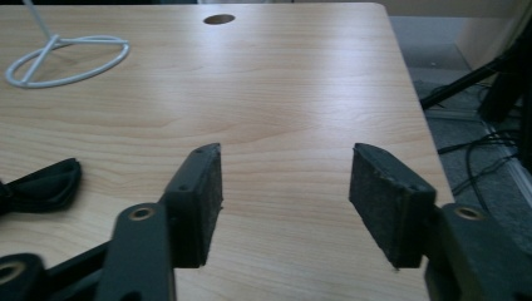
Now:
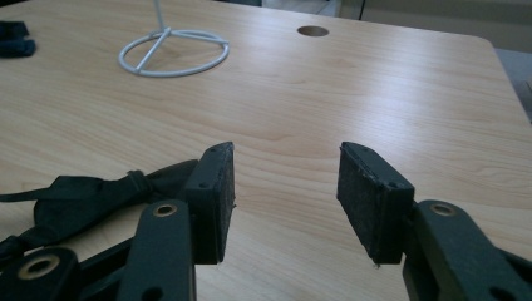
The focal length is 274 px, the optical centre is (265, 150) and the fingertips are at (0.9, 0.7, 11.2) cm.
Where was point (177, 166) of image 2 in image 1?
[49, 167]
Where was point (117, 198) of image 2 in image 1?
out of view
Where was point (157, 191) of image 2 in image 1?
[21, 195]
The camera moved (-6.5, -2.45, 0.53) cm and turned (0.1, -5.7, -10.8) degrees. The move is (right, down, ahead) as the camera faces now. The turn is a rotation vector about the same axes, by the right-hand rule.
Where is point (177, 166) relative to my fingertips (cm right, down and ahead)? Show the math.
Match in image 1: (49, 167)
Lens distortion: small
Corrected for the turn = (49, 167) rotated by (-0.1, 5.7, 10.8) degrees = (91, 131)
Disparity in x = 91 - 177 = -86 px
Pixels from centre = 91 - 265 = -174 px
Depth = (focal length * move right - pixels from centre * move ahead) / disparity = (274 * (-6.5) - (-174) * 0.53) / (-86) = (-1781 - (-92.22)) / (-86) = -1688.78 / (-86) = 19.6 cm
Right of the camera = (x - centre x) * depth / focal length = (177 - 265) * 19.6 / 274 = -6.3 cm
Down from the camera = (y - centre y) * depth / focal length = (166 - 150) * 19.6 / 274 = 1.1 cm
From the fingertips = (right, down, depth) - fingertips = (-6.3, 1.1, 19.6) - (0.9, 0.7, 11.2) = (-7.2, 0.4, 8.4) cm
Between the fingers? no
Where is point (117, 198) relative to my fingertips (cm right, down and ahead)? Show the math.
Match in image 1: out of view, so can't triangulate
Depth by eye: about 16.3 cm
Right of the camera = (x - centre x) * depth / focal length = (117 - 265) * 16.3 / 274 = -8.8 cm
Down from the camera = (y - centre y) * depth / focal length = (198 - 150) * 16.3 / 274 = 2.9 cm
From the fingertips = (right, down, depth) - fingertips = (-8.8, 2.9, 16.3) - (0.9, 0.7, 11.2) = (-9.7, 2.2, 5.1) cm
Between the fingers? no
